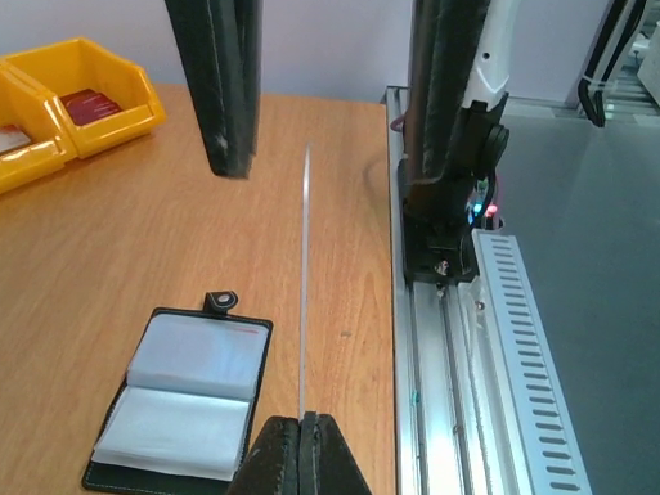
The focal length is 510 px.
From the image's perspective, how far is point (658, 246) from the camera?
0.545 meters

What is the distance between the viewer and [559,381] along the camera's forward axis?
0.406 m

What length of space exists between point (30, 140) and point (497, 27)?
51.6 cm

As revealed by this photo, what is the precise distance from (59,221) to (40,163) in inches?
2.93

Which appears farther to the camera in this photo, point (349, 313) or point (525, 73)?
point (525, 73)

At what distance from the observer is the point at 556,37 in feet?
2.375

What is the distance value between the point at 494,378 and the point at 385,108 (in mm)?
455

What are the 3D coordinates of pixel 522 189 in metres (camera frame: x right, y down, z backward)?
(0.224, -0.067, -0.604)

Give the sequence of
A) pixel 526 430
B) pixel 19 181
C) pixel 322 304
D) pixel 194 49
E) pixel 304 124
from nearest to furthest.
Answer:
pixel 194 49 < pixel 526 430 < pixel 322 304 < pixel 19 181 < pixel 304 124

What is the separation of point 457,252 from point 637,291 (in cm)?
17.1

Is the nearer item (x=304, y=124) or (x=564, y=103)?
(x=304, y=124)

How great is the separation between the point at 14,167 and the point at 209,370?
12.81 inches

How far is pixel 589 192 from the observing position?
2.009 ft

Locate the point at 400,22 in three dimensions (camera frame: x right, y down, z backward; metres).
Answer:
(0.097, -0.313, -0.716)

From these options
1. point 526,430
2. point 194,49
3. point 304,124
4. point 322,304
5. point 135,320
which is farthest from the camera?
point 304,124

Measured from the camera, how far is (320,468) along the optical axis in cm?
7.1

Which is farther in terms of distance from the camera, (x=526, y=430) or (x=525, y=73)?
(x=525, y=73)

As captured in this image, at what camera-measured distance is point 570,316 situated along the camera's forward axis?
0.460m

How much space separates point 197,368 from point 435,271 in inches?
9.27

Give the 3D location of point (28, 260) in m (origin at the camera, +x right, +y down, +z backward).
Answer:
(-0.284, 0.012, -0.455)

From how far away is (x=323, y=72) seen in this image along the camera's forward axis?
76.5 cm

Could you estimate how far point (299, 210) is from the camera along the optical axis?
21.46 inches

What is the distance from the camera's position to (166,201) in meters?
0.537
